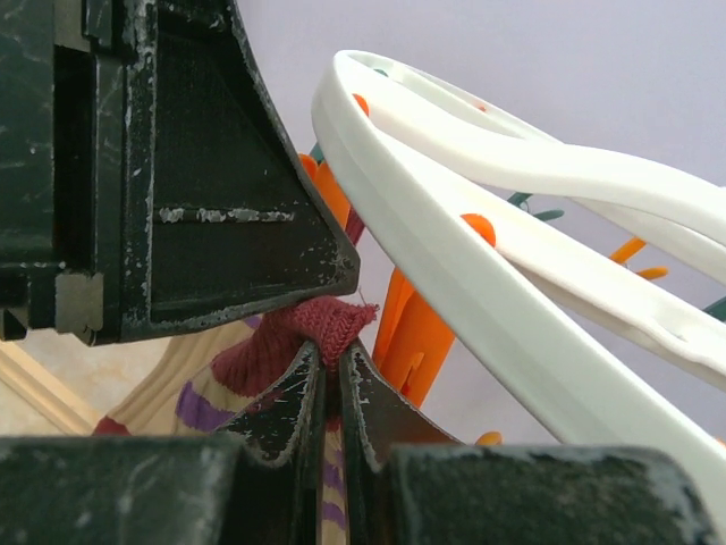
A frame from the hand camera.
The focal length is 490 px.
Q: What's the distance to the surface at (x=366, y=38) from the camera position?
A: 54.9cm
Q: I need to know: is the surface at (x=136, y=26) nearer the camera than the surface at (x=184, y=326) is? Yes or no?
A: yes
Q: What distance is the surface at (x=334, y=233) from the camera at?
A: 13.7cm
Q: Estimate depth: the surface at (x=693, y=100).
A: 44.3cm
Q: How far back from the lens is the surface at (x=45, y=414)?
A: 44.5cm
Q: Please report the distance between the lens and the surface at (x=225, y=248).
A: 10.7cm
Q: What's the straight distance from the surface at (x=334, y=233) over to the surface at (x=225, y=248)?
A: 3.8cm
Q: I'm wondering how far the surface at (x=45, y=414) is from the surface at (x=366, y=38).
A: 50.7cm
